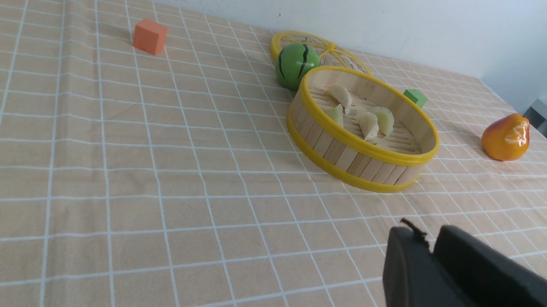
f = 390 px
point <472, 73> range from camera: 110.3 cm
point <370, 54> depth estimate: 94.5 cm
farther from lens, point <106, 154> or point <519, 276>: Point <106, 154>
point <509, 43> camera distance: 106.6 cm
point <426, 146> depth value: 57.5 cm
depth of point <264, 155>: 51.2 cm
